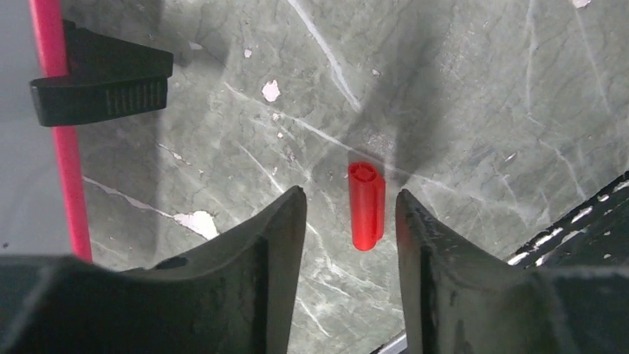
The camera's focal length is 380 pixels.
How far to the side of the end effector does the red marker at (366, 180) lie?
right by 6 millimeters

